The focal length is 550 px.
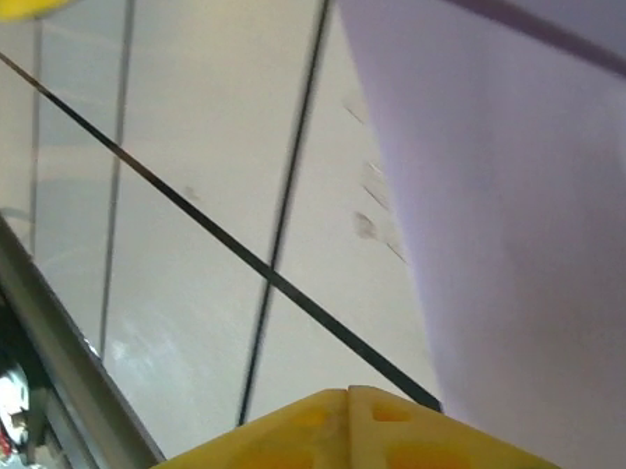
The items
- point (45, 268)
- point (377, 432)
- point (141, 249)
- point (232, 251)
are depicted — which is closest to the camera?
point (377, 432)

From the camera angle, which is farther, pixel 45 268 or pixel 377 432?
pixel 45 268

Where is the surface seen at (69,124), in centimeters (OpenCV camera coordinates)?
(-10.9, -4.9, 24.8)

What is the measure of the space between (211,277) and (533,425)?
0.104 meters

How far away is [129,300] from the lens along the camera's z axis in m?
0.219

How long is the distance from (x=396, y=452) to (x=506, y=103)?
5.8 cm

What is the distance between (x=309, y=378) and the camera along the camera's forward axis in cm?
14.0

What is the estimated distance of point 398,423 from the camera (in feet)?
0.252

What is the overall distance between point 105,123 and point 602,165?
7.41 inches

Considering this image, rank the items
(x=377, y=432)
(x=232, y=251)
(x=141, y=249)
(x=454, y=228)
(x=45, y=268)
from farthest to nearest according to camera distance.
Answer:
(x=45, y=268), (x=141, y=249), (x=232, y=251), (x=454, y=228), (x=377, y=432)

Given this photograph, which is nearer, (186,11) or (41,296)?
(186,11)

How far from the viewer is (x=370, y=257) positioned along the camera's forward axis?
11.9 centimetres

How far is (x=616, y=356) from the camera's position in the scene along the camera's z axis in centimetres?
8.3

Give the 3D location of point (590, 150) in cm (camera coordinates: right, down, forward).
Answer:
(4.2, -1.3, 8.2)

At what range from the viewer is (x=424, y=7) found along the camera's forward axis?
10.1 cm

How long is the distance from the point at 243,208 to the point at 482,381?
80mm

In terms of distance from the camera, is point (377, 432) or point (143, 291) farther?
point (143, 291)

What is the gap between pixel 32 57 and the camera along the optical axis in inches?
10.89

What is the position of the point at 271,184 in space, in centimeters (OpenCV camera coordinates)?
(-1.0, -1.3, 14.2)

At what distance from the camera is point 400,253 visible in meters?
0.113

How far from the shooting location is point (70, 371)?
0.297 metres

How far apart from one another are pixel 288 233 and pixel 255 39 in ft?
0.165

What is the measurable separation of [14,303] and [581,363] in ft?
1.150
